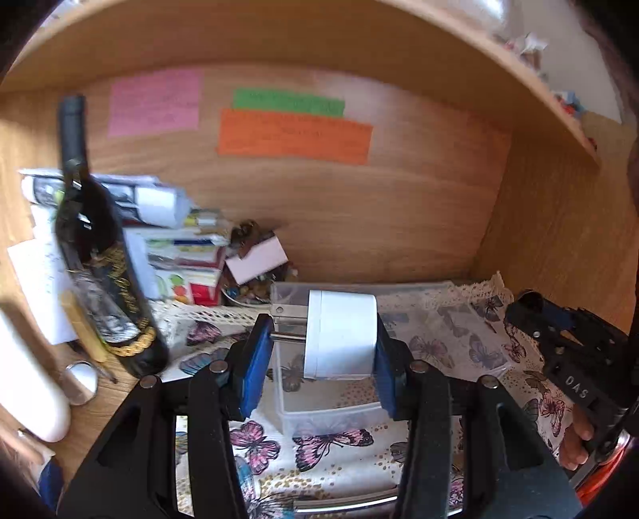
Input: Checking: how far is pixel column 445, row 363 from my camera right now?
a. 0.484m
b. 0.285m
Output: b. 0.285m
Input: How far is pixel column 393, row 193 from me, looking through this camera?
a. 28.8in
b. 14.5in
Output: b. 14.5in
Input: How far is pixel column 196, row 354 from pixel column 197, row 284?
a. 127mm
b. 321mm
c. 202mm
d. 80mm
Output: d. 80mm
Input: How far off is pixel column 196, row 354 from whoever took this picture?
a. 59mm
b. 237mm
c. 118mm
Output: b. 237mm
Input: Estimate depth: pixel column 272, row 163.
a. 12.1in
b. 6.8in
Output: a. 12.1in
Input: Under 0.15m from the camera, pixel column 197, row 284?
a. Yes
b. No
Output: b. No
